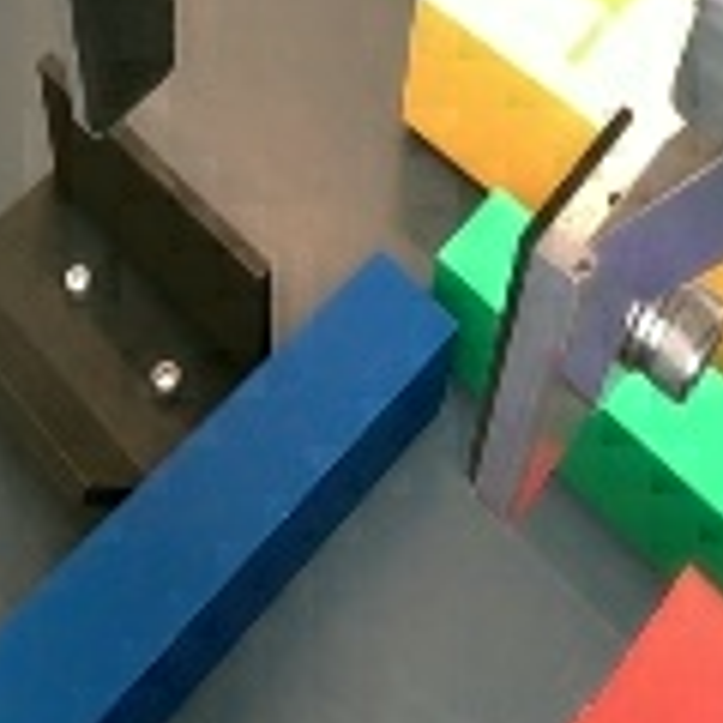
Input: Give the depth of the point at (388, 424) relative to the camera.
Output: 31.7 cm.
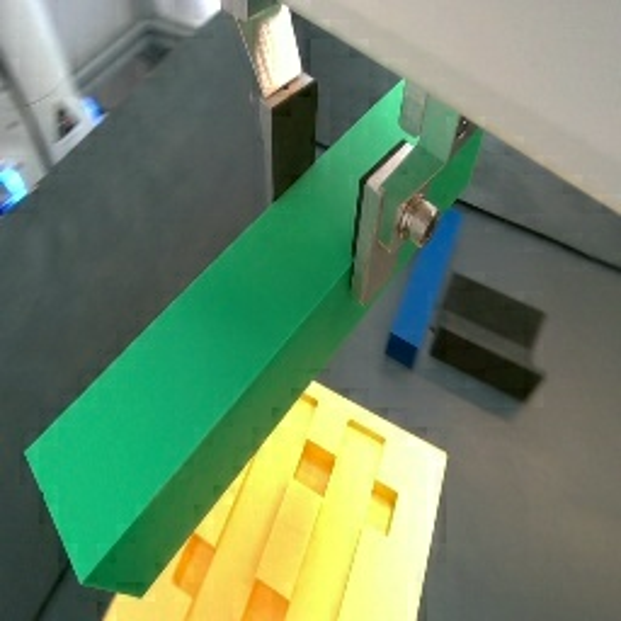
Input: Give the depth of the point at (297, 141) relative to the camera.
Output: 15.6 cm.
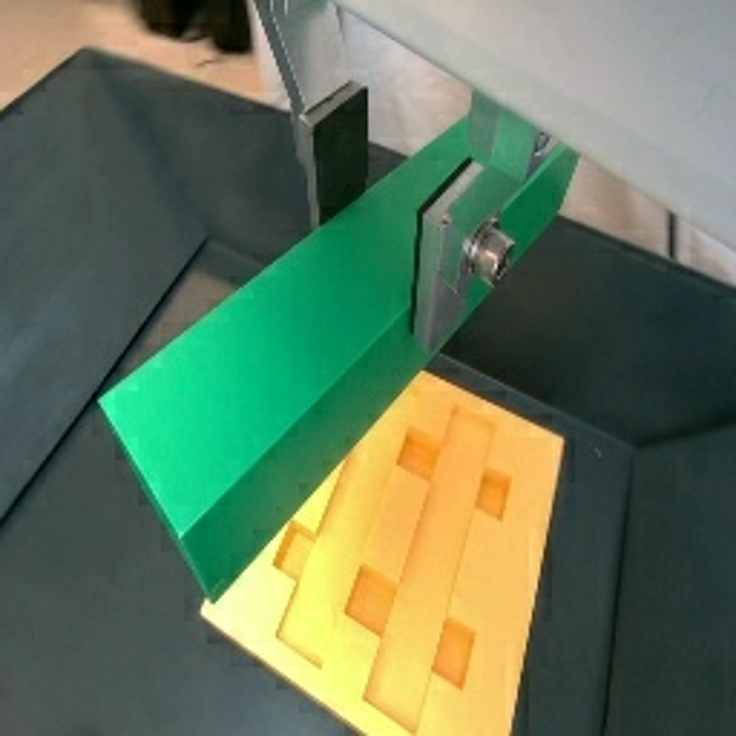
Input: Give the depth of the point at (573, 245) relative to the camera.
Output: 37.1 cm.
